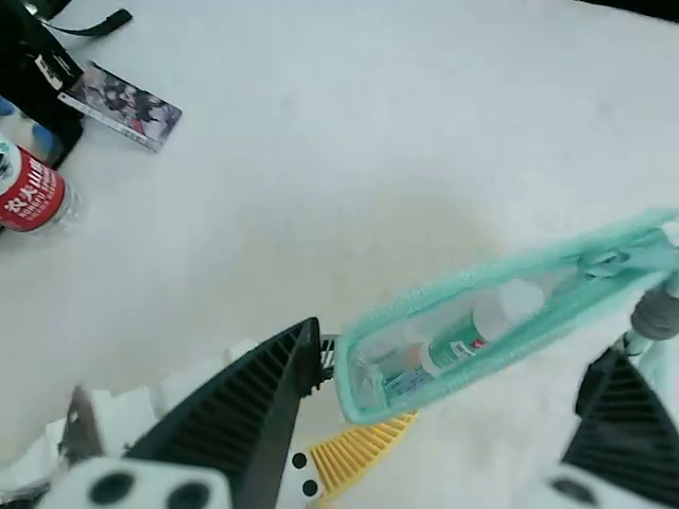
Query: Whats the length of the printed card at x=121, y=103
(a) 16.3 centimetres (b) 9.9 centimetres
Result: (b) 9.9 centimetres
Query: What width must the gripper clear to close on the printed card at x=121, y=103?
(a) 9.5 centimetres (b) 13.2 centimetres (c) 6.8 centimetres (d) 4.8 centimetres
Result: (d) 4.8 centimetres
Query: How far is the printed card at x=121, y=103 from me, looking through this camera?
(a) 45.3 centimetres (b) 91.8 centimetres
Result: (a) 45.3 centimetres
